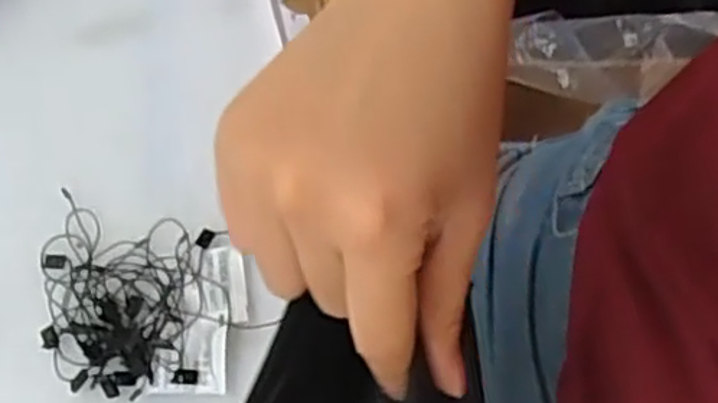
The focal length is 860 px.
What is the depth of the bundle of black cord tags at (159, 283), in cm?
41.7
